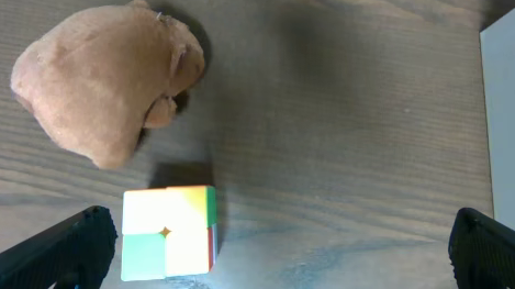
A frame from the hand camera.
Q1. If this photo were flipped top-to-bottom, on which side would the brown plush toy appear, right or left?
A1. left

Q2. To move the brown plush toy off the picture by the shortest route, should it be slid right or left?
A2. left

